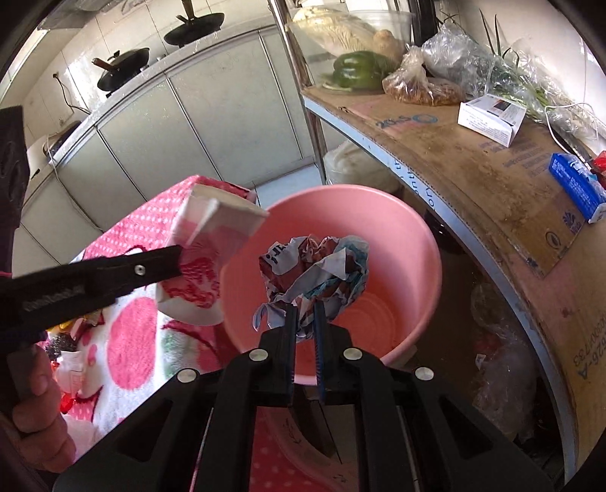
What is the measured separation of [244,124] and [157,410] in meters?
1.025

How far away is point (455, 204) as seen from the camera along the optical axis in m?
0.151

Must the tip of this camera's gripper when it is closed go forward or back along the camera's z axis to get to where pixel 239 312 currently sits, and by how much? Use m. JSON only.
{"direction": "forward", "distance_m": 0.107}

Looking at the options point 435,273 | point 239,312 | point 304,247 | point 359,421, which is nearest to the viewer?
point 359,421

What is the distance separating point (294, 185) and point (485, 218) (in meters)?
0.991

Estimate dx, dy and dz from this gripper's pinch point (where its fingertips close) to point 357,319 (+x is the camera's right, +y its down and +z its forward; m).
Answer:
(0.083, 0.071, 0.216)

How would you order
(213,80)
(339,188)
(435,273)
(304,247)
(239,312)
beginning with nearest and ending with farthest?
(304,247) → (435,273) → (239,312) → (339,188) → (213,80)

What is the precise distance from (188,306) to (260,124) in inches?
37.99

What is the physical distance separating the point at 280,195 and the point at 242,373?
102.3 centimetres

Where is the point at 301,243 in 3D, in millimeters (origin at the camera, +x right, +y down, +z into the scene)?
(-2, -4, 146)

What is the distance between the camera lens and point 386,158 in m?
0.251

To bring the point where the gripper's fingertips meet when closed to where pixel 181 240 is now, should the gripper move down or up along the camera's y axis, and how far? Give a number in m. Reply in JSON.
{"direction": "up", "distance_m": 0.042}

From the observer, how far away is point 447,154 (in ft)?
0.563

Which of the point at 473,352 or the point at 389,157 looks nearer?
the point at 389,157

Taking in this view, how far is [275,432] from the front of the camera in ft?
0.568

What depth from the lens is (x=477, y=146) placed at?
6.58 inches

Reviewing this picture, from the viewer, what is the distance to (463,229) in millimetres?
156

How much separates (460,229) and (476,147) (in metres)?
0.092

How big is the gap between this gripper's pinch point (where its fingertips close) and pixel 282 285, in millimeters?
22

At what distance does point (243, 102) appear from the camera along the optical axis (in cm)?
79.4

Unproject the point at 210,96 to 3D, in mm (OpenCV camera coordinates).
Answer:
(-371, -609, 730)

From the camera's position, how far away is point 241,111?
821 millimetres

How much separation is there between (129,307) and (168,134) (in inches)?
34.37

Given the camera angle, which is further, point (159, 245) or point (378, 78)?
point (378, 78)

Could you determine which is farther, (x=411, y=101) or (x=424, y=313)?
(x=411, y=101)

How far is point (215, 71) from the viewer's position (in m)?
0.660

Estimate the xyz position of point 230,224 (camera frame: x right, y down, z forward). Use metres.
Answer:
(-0.037, -0.013, 0.115)
